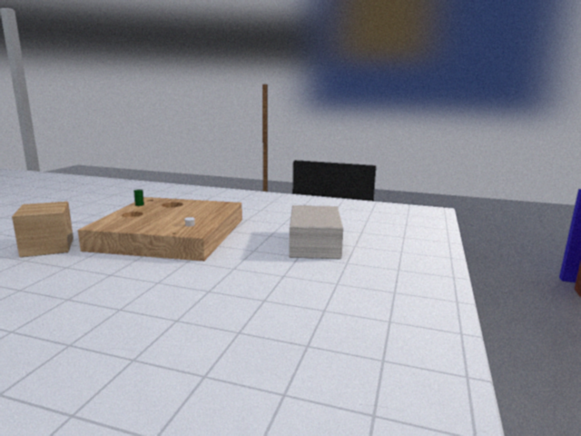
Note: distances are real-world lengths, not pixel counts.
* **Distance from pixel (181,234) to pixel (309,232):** 129 millimetres
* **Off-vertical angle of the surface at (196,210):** 90 deg
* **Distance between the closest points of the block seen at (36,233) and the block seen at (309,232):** 229 millimetres
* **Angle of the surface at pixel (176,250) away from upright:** 0 deg
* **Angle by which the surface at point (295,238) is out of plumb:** 0 deg
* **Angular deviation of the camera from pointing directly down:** 73 deg
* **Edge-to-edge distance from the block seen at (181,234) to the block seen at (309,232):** 72 millimetres
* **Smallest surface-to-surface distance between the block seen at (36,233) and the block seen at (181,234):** 11 millimetres
